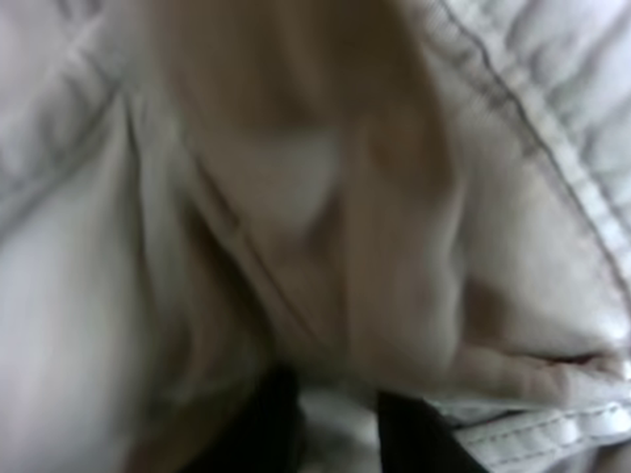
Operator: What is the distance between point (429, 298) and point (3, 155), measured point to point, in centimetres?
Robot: 10.9 cm
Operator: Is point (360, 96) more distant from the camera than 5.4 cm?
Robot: Yes
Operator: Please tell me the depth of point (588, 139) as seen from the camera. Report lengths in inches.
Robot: 4.1 in
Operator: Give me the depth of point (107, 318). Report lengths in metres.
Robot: 0.111 m
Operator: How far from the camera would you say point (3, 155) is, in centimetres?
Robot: 10.6 cm
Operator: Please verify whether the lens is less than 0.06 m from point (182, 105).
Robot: No
